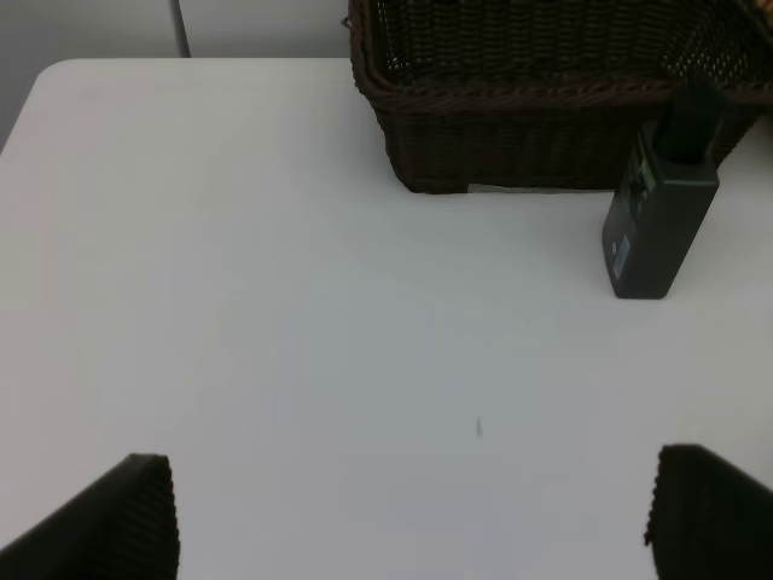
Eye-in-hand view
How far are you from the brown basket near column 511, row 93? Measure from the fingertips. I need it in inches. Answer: About 14.7 in.
